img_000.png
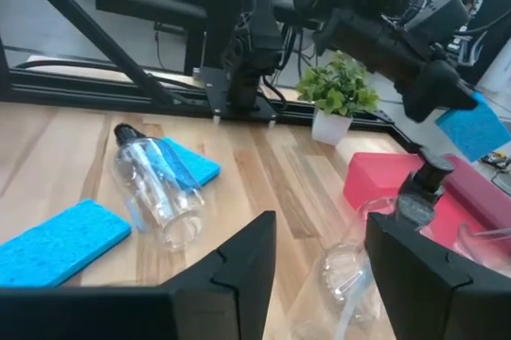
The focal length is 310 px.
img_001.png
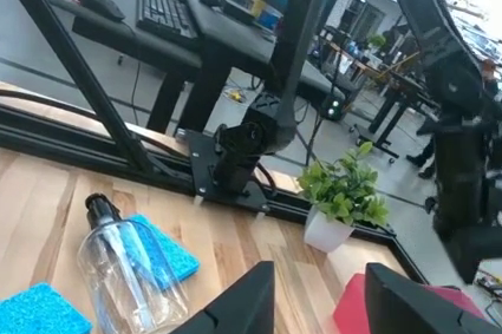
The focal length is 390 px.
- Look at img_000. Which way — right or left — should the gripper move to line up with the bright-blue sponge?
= left
